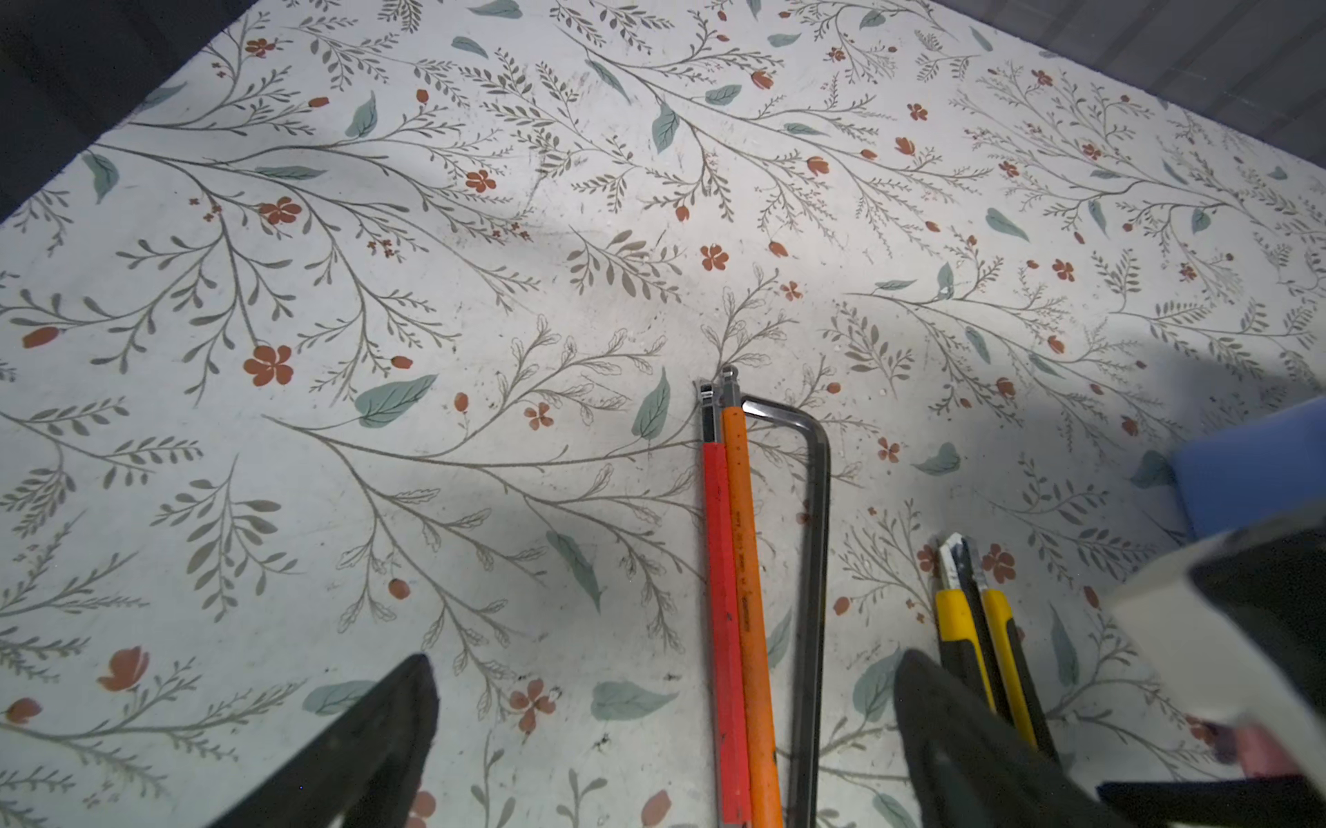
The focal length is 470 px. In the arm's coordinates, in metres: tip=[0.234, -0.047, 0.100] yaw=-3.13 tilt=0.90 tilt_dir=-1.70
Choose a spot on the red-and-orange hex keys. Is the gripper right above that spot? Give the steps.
Red-and-orange hex keys: at (740, 573)
Going straight down, the gripper lands at: (618, 663)
Error right in the image ~ 0.046 m
Error up in the image ~ 0.029 m
Image right, in the arm's axes = (cos(yaw), sin(yaw)) = (cos(-3.13), sin(-3.13)) = (-1.000, -0.012)
Image up, in the arm's axes = (-sin(yaw), cos(yaw)) = (0.012, -1.000)
Move = error right * image right + error up * image up = 0.046 * (-1.000, -0.012) + 0.029 * (0.012, -1.000) = (-0.046, -0.030) m
Target = tip + move = (0.234, -0.047) + (-0.046, -0.030) = (0.188, -0.077) m
Distance to move = sqrt((-0.046)**2 + (-0.030)**2) = 0.055 m
Lined up (within 0.02 m)? 0.055 >= 0.02, so no
